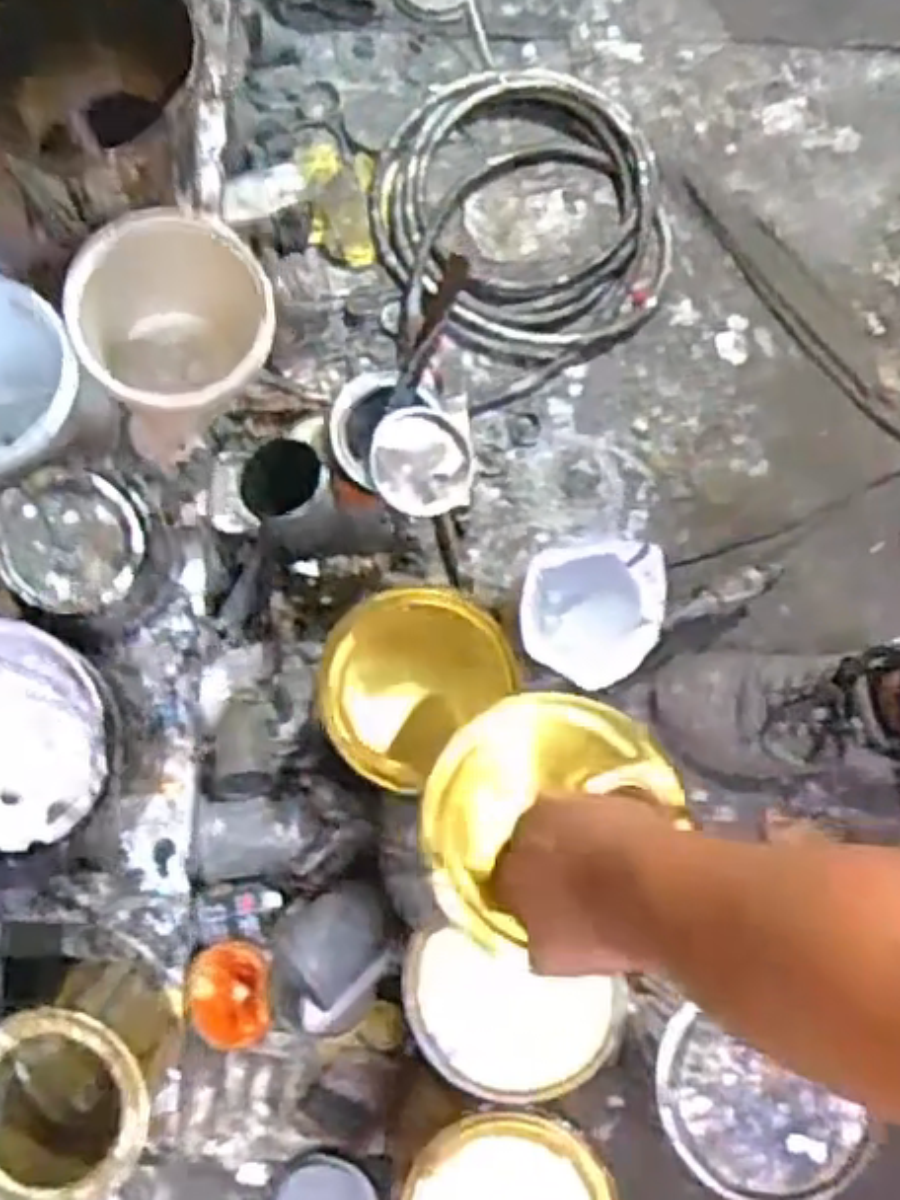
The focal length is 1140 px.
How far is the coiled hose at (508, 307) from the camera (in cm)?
120.1
